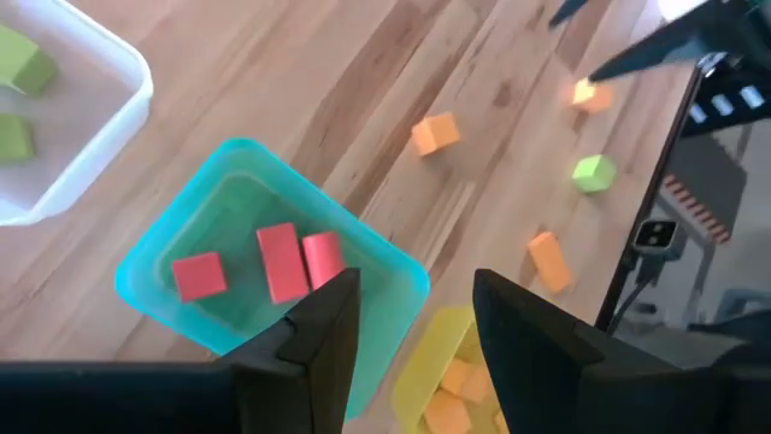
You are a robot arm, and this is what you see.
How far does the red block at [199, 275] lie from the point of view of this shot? 27.7 cm
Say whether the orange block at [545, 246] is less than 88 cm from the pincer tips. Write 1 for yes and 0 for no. 1
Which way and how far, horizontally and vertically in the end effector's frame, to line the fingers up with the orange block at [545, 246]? Right: 16.3 cm, down: 11.9 cm
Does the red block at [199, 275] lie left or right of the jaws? Left
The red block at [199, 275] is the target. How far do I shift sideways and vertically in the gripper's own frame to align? Left: 14.5 cm, down: 7.6 cm
